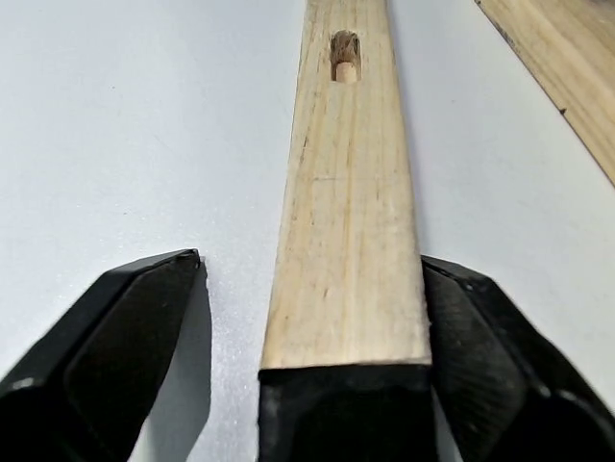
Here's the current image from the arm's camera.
How far away does point (266, 98) sit from the point where this was shot? Use inches.
5.3 in
How far away does point (412, 76) sit from the point where this was shot? Use inches.
5.6 in
How far away does point (350, 118) sit from the point where this was shot? Use inches.
3.7 in
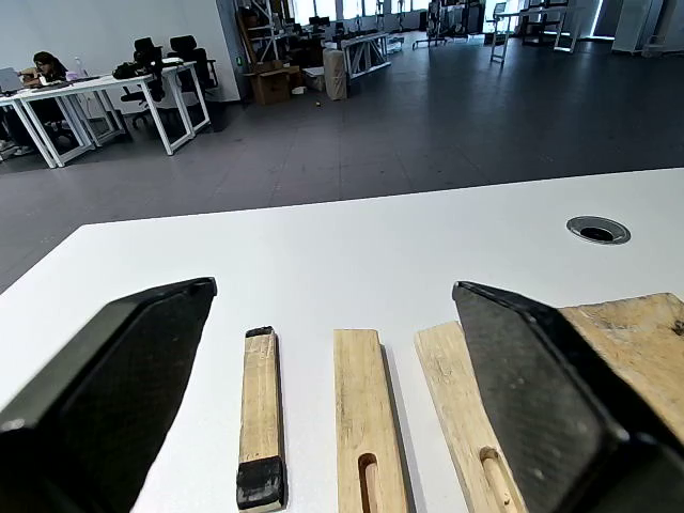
How far away does point (628, 333) sit from the point where this was shot? Use inches.
8.6 in
How far away does point (658, 295) sit from the point where this was shot? Use inches.
9.5 in
How far away does point (108, 280) sit from the point where this was shot? Use inches.
14.8 in
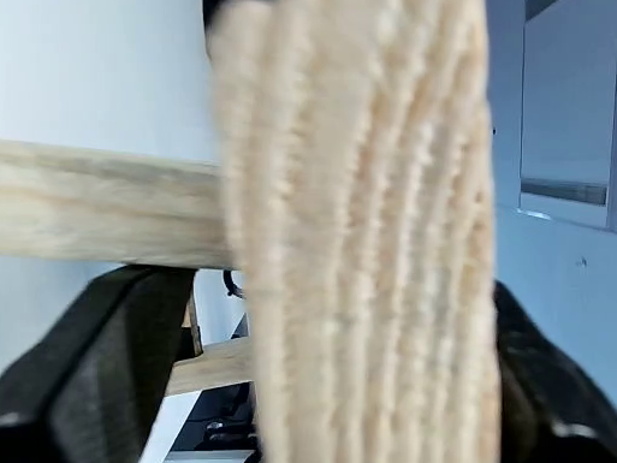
How far away does point (567, 366) sit from the point where this was shot? Use inches.
2.2 in
How far away does point (41, 191) sit from the point where this was shot? Use inches.
2.6 in
How far away does point (142, 283) sit from the point where this was shot? Use inches.
2.9 in
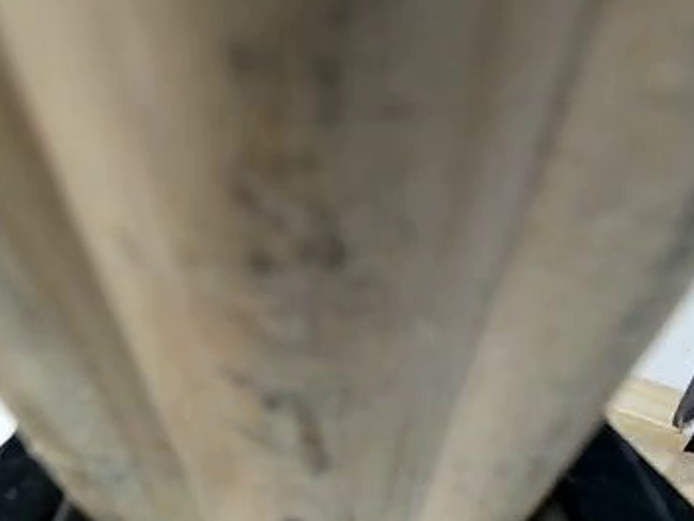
How far away does point (438, 275) sit from the point where this was shot? Use inches.
1.6 in
How far away does point (529, 243) sit from the point where this was shot? Use inches.
1.7 in
How far away does point (198, 28) sit from the point where this was shot? Use inches.
1.3 in
